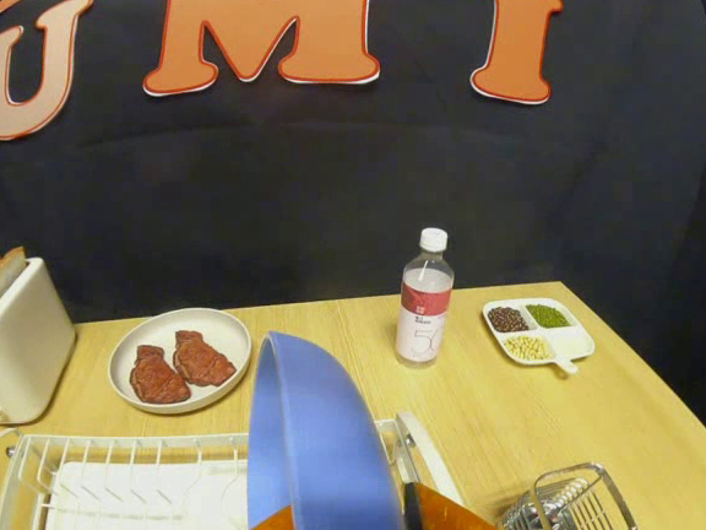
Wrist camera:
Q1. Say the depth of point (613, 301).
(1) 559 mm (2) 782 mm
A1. 2

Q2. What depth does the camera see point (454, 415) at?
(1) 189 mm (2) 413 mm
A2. 2

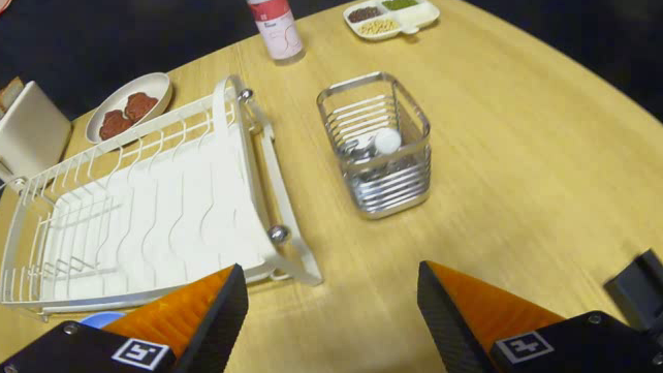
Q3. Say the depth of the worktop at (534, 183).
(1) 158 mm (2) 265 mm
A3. 2

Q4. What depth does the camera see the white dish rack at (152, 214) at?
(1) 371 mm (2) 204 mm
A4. 1

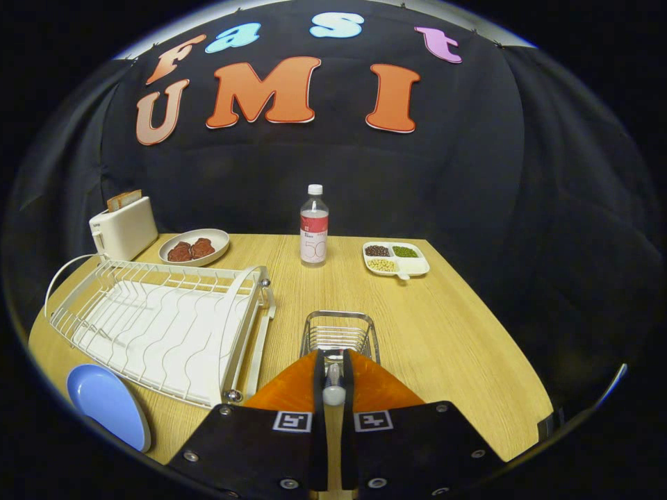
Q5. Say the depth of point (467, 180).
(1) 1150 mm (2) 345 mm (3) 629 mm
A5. 3

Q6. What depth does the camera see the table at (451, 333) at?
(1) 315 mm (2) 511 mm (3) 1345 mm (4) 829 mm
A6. 1

